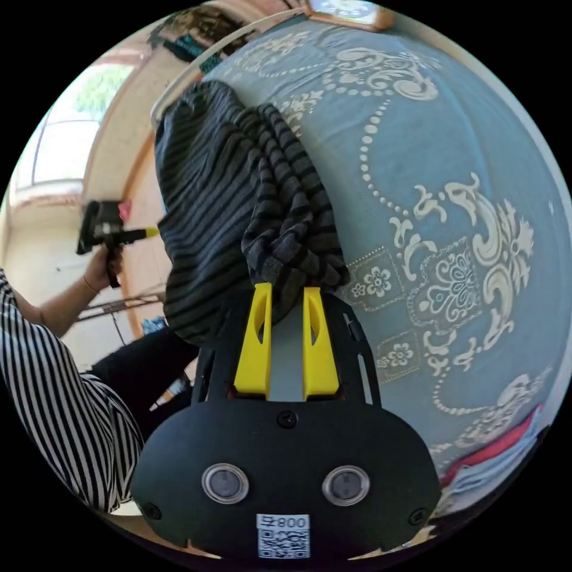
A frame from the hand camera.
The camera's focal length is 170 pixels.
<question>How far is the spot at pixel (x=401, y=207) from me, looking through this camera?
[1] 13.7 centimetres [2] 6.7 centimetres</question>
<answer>[1] 13.7 centimetres</answer>
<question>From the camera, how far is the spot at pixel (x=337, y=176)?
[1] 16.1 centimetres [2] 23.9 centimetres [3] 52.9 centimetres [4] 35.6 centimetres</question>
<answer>[1] 16.1 centimetres</answer>
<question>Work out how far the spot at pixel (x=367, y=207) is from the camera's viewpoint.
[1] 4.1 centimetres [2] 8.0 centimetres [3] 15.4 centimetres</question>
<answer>[3] 15.4 centimetres</answer>
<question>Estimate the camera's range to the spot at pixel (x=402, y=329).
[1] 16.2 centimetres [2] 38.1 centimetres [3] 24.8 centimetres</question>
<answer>[1] 16.2 centimetres</answer>
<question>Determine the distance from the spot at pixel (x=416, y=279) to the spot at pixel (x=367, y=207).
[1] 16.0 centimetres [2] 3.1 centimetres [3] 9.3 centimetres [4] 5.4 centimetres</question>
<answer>[3] 9.3 centimetres</answer>
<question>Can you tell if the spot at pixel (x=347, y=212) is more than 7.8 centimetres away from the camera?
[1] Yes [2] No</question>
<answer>[1] Yes</answer>
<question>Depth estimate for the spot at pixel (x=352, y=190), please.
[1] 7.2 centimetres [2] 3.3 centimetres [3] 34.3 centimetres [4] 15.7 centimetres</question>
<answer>[4] 15.7 centimetres</answer>
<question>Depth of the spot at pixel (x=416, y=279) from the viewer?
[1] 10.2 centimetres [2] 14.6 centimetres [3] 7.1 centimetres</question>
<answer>[2] 14.6 centimetres</answer>
